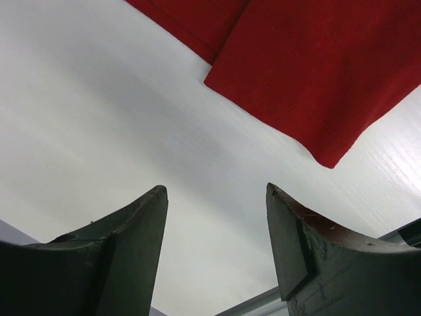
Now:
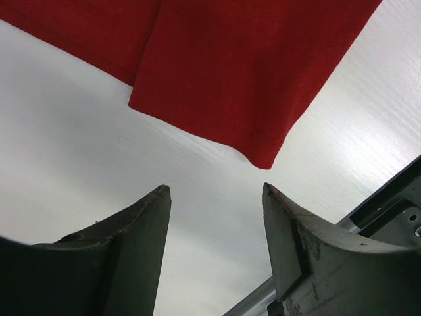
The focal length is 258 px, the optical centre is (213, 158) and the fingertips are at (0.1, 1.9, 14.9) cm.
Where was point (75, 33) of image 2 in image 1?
[166, 3]
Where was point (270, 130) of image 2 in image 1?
[343, 128]
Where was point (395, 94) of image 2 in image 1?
out of view
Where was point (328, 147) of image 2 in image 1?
[398, 157]
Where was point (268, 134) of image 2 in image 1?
[340, 133]
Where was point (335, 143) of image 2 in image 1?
[407, 153]
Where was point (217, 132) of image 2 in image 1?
[286, 123]
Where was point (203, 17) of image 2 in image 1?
[301, 1]
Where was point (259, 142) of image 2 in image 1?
[329, 140]
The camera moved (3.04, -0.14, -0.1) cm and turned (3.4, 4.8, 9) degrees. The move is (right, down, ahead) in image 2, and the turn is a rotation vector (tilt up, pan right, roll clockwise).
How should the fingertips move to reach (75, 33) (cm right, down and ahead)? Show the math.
Match in image 1: (166, 3)
Lens distortion: small
Without the rotation = (166, 3) rotated by (-3.4, -4.8, -9) degrees = (123, 31)
Parallax in x = 123 - 75 = 48 px
Pixels from centre = 123 - 213 = -90 px
Depth = (focal length × move right - pixels from centre × move ahead) / parallax = (258 × 3.04 - (-90) × (-0.1)) / 48 = (784.32 - 9) / 48 = 775.32 / 48 = 16.2 cm
Right of the camera ≈ -8.9 cm
Down from the camera ≈ -7.9 cm
Offset = (right, down, depth) - fingertips = (-8.9, -7.9, 16.2) - (0.1, 1.9, 14.9) = (-9.0, -9.8, 1.3) cm
Would the fingertips close on that exact spot? no
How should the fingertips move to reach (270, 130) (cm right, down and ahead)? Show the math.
Match in image 1: (343, 128)
Lens distortion: small
Without the rotation = (343, 128) rotated by (-3.4, -4.8, -9) degrees = (311, 127)
Parallax in x = 311 - 270 = 41 px
Pixels from centre = 311 - 213 = 98 px
Depth = (focal length × move right - pixels from centre × move ahead) / parallax = (258 × 3.04 - 98 × (-0.1)) / 41 = (784.32 - (-9.8)) / 41 = 794.12 / 41 = 19.4 cm
Right of the camera = (x - centre x) × depth / focal length = (270 - 213) × 19.4 / 258 = 4.3 cm
Down from the camera = (y - centre y) × depth / focal length = (130 - 158) × 19.4 / 258 = -2.1 cm
Offset = (right, down, depth) - fingertips = (4.3, -2.1, 19.4) - (0.1, 1.9, 14.9) = (4.2, -4.0, 4.5) cm
Would the fingertips close on that exact spot? no
